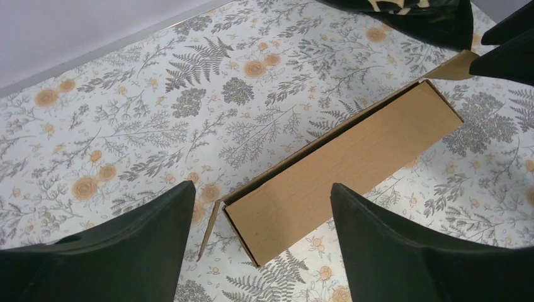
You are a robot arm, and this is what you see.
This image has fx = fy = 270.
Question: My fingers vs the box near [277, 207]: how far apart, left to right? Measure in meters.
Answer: right by 0.010

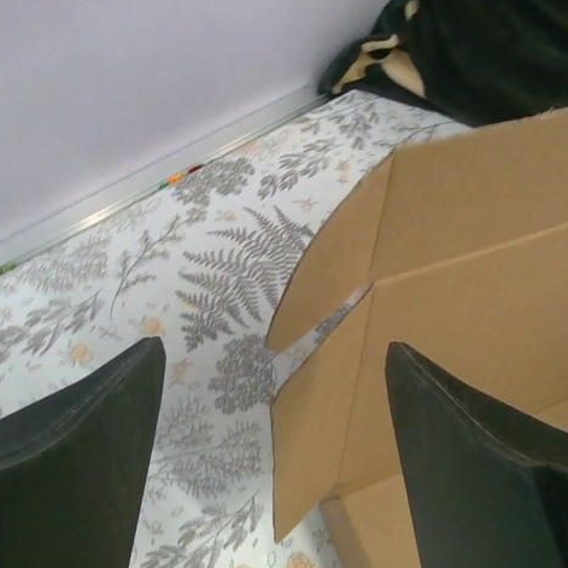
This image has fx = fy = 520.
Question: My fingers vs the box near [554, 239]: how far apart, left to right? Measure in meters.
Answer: right by 0.115

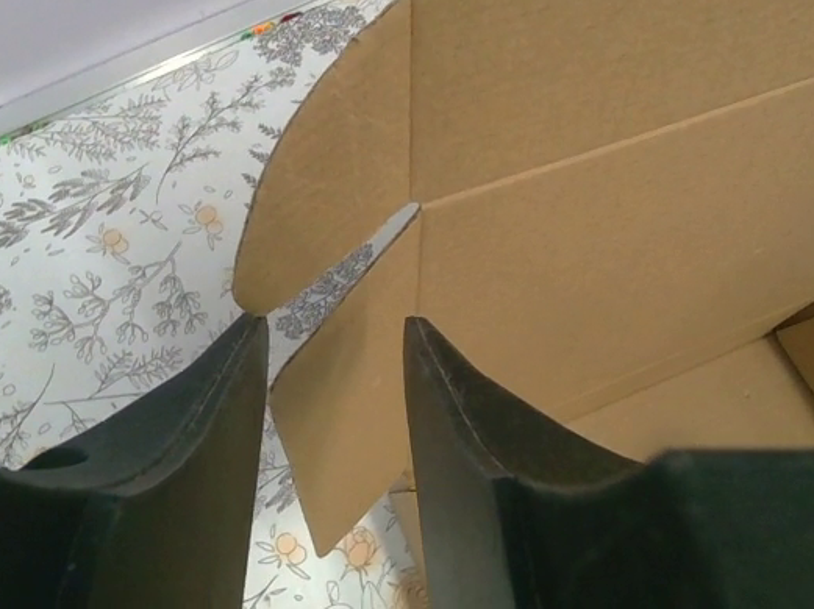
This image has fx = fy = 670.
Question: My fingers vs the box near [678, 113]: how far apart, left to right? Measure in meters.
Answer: right by 0.088

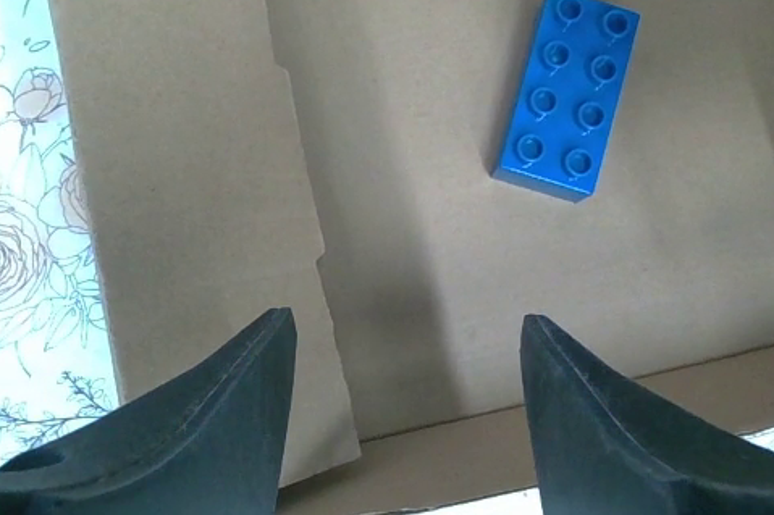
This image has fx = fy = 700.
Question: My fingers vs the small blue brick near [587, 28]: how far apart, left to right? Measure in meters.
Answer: right by 0.057

